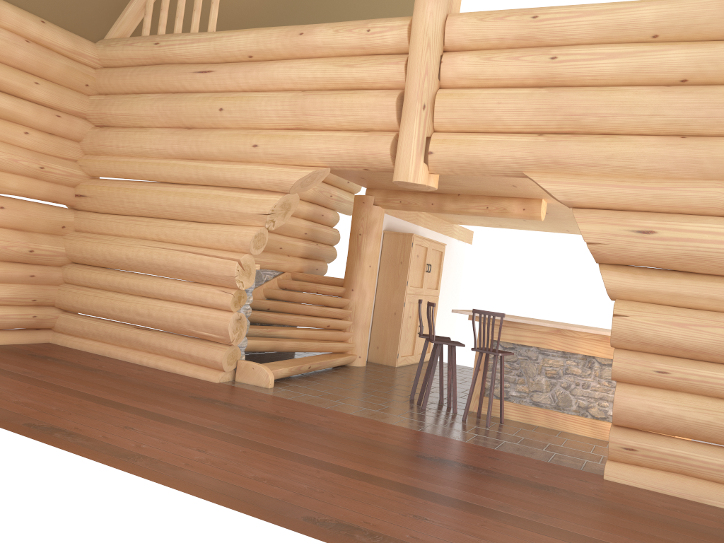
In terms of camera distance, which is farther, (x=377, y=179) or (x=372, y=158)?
(x=377, y=179)

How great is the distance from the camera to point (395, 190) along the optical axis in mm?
10545

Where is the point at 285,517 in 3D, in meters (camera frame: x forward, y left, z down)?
(3.86, 0.47, 1.51)

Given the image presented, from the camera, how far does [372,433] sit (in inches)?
245

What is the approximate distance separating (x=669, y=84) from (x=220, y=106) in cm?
515

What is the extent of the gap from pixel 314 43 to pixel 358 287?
4408mm

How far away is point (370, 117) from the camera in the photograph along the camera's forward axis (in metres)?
7.08

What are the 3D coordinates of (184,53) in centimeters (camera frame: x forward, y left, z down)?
(841, 239, -293)

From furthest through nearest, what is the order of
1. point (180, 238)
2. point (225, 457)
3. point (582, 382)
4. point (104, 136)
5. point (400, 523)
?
1. point (104, 136)
2. point (180, 238)
3. point (582, 382)
4. point (225, 457)
5. point (400, 523)

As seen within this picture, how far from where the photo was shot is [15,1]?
801 centimetres

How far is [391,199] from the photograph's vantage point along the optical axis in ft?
34.5

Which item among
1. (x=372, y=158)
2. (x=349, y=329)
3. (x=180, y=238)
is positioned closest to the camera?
(x=372, y=158)

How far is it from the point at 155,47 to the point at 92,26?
3.75ft

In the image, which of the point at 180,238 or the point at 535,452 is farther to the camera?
the point at 180,238

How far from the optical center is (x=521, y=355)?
25.7 feet

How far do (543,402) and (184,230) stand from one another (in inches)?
200

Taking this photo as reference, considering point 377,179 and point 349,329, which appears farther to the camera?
point 349,329

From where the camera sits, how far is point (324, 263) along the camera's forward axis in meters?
12.1

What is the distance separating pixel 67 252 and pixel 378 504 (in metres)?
6.66

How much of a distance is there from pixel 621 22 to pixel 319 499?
508 cm

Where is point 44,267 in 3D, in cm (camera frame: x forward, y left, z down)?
(887, 449, -6)

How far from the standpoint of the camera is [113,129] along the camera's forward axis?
29.2 ft

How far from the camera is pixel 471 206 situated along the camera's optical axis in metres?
9.91
